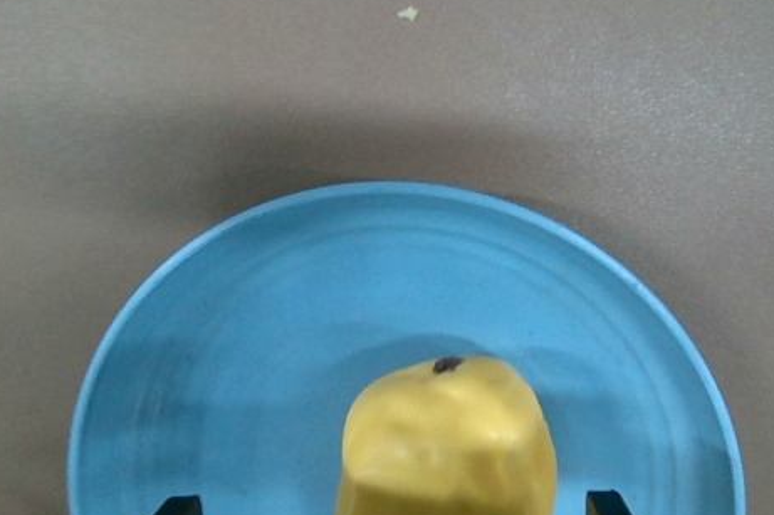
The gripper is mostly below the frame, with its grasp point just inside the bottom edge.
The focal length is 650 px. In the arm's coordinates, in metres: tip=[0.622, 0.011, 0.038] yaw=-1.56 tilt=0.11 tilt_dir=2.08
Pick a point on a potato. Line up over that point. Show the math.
Potato: at (444, 512)
Spot straight below the gripper: (396, 509)
Gap right in the picture ~ 0.013 m
Gap up in the picture ~ 0.004 m
Picture right, in the arm's axes = (cos(yaw), sin(yaw)) = (cos(-1.56), sin(-1.56)) = (0.011, -1.000)
Picture up, in the arm's axes = (-sin(yaw), cos(yaw)) = (1.000, 0.011)
Move = gap right * picture right + gap up * picture up = 0.013 * (0.011, -1.000) + 0.004 * (1.000, 0.011) = (0.004, -0.013) m
Goal = tip + move = (0.622, 0.011) + (0.004, -0.013) = (0.626, -0.002) m
Distance to move = sqrt(0.004**2 + (-0.013)**2) = 0.014 m
Lined up already (within 0.02 m)? 0.014 < 0.02, so yes
